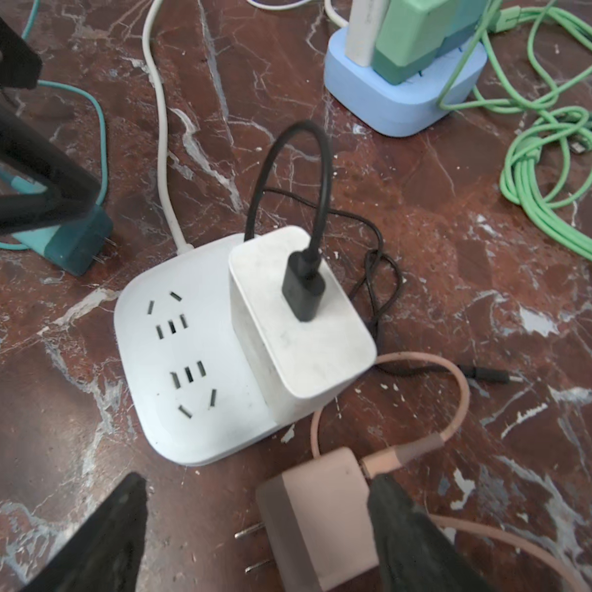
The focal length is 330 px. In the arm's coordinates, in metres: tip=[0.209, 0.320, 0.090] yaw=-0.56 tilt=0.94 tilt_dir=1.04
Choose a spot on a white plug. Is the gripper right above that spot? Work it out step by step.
White plug: pixel (299, 328)
Where the gripper would land: (255, 484)
Gap right in the image ≈ 0.015 m
Gap up in the image ≈ 0.041 m
Image right, in the arm's axes = (cos(yaw), sin(yaw)) = (cos(-0.56), sin(-0.56)) = (0.847, -0.531)
Image up, in the arm's axes = (-sin(yaw), cos(yaw)) = (0.531, 0.847)
Move = gap right * image right + gap up * image up = 0.015 * (0.847, -0.531) + 0.041 * (0.531, 0.847) = (0.034, 0.027) m
Goal = tip + move = (0.209, 0.320) + (0.034, 0.027) = (0.243, 0.347) m
Length of the move = sqrt(0.034^2 + 0.027^2) = 0.043 m
Lined up (within 0.02 m)? 0.043 >= 0.02, so no
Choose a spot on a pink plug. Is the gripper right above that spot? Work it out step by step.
Pink plug: pixel (320, 517)
Where the gripper would land: (255, 484)
Gap right in the image ≈ 0.026 m
Gap up in the image ≈ -0.011 m
Image right, in the arm's axes = (cos(yaw), sin(yaw)) = (cos(-0.56), sin(-0.56)) = (0.847, -0.531)
Image up, in the arm's axes = (-sin(yaw), cos(yaw)) = (0.531, 0.847)
Move = gap right * image right + gap up * image up = 0.026 * (0.847, -0.531) + (-0.011) * (0.531, 0.847) = (0.016, -0.023) m
Goal = tip + move = (0.209, 0.320) + (0.016, -0.023) = (0.225, 0.297) m
Length of the move = sqrt(0.016^2 + (-0.023)^2) = 0.028 m
Lined up (within 0.02 m)? 0.028 >= 0.02, so no
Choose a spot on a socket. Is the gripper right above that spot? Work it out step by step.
Socket: pixel (197, 359)
Where the gripper would land: (255, 484)
Gap right in the image ≈ -0.028 m
Gap up in the image ≈ 0.051 m
Image right, in the arm's axes = (cos(yaw), sin(yaw)) = (cos(-0.56), sin(-0.56)) = (0.847, -0.531)
Image up, in the arm's axes = (-sin(yaw), cos(yaw)) = (0.531, 0.847)
Move = gap right * image right + gap up * image up = -0.028 * (0.847, -0.531) + 0.051 * (0.531, 0.847) = (0.003, 0.058) m
Goal = tip + move = (0.209, 0.320) + (0.003, 0.058) = (0.212, 0.378) m
Length of the move = sqrt(0.003^2 + 0.058^2) = 0.058 m
Lined up (within 0.02 m)? 0.058 >= 0.02, so no
